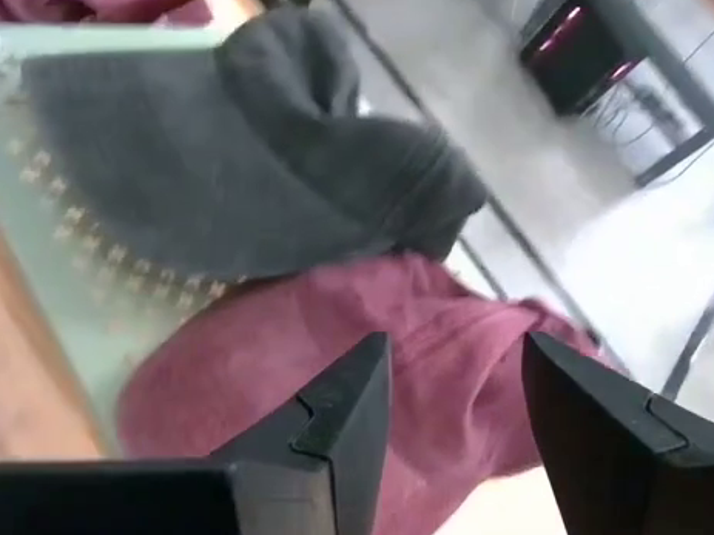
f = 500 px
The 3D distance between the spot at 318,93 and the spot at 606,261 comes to 86.9 inches.
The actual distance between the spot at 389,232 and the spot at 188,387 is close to 4.4 inches.
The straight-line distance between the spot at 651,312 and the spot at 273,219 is 93.1 inches.
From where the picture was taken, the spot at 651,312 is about 84.2 inches away.
